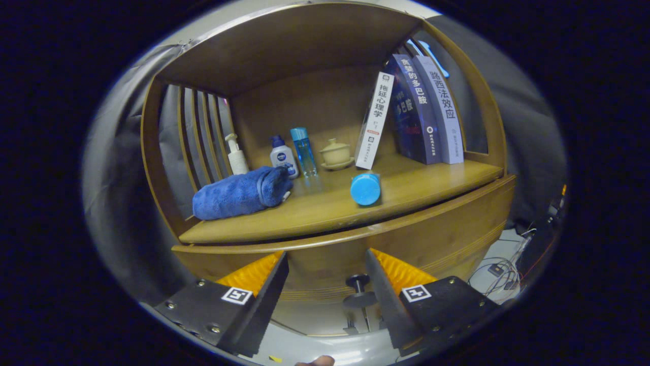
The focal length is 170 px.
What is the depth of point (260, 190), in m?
0.220
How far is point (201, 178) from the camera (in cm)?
27.8
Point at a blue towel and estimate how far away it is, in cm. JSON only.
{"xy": [249, 192], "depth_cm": 21.7}
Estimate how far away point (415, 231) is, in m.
0.136
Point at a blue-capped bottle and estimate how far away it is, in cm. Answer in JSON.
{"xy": [298, 132], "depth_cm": 37.7}
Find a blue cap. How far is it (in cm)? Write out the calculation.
Location: (364, 189)
Edges: (350, 189), (380, 189)
Apparent size = 380 - 350 = 30 px
Real size ~ 3.0 cm
Depth = focal length * real size / apparent size = 170 * 3.0 / 30 = 17.0 cm
